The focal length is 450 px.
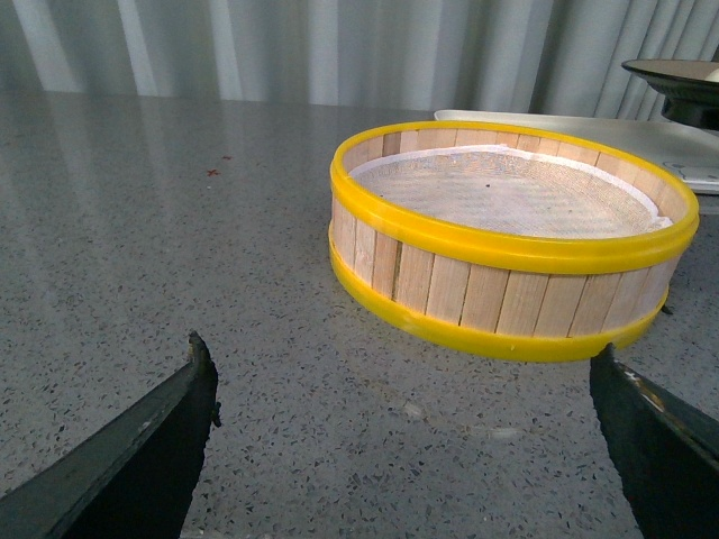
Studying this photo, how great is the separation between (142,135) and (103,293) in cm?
35.9

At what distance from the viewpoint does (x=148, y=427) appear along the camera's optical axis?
0.240 feet

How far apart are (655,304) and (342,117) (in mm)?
537

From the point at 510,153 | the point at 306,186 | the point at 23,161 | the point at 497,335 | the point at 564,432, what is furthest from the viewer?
the point at 23,161

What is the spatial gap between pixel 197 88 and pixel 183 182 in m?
0.408

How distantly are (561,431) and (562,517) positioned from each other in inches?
1.57

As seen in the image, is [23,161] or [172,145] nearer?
[23,161]

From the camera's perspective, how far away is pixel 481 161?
1.245 ft

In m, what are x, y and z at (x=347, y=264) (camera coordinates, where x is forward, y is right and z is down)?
(0.260, -0.007, -0.007)

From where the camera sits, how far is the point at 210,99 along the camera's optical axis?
74.1 centimetres

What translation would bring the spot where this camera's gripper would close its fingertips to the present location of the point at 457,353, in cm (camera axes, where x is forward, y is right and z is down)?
(12.5, 4.1, 1.8)

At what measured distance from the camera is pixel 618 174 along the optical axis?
1.065 ft

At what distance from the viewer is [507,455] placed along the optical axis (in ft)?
0.575

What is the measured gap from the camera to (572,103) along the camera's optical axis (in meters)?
0.712

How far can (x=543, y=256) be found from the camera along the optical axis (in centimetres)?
19.3

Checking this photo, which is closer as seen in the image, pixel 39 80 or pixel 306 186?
pixel 306 186

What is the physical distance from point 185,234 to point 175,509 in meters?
0.269

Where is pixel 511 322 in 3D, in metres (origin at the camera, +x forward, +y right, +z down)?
(0.213, 0.073, 0.022)

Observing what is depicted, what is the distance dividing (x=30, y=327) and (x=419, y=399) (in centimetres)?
20.1

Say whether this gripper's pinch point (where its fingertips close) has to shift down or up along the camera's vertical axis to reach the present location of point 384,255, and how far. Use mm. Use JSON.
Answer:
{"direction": "up", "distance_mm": 32}

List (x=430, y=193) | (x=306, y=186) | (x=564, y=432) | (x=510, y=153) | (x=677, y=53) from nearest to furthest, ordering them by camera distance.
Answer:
1. (x=564, y=432)
2. (x=430, y=193)
3. (x=510, y=153)
4. (x=306, y=186)
5. (x=677, y=53)

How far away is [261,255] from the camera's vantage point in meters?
0.301

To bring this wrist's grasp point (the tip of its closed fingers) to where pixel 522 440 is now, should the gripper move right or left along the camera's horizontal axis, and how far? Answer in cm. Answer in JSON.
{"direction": "right", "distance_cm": 5.8}

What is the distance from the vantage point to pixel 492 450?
0.177m

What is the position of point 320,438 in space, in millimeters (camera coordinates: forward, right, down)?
(179, -15, 65)

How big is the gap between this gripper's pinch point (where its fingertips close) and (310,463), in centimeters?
8.8

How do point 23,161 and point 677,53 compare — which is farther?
point 677,53
